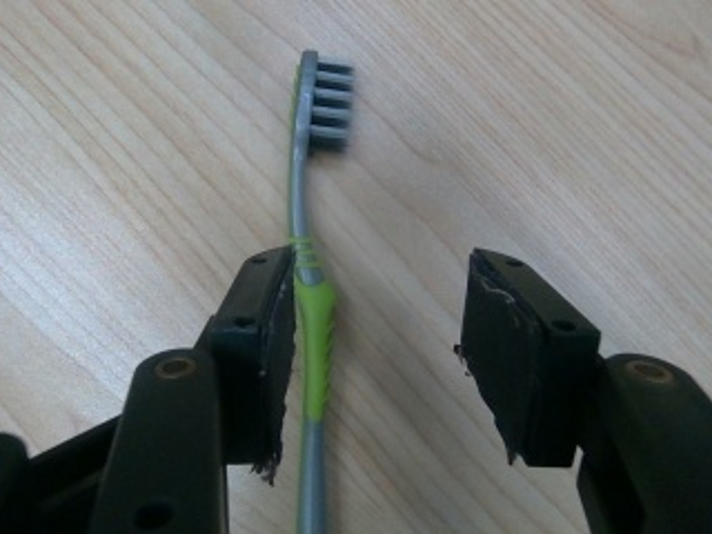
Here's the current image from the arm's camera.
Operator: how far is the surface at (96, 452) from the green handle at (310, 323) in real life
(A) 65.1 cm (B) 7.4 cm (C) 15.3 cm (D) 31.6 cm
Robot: (B) 7.4 cm
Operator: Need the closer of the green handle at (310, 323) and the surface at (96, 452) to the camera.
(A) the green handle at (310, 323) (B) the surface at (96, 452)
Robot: (B) the surface at (96, 452)
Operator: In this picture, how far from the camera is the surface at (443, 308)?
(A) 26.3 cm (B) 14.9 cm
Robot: (B) 14.9 cm
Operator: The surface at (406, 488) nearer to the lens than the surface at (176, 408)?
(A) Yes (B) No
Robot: (B) No
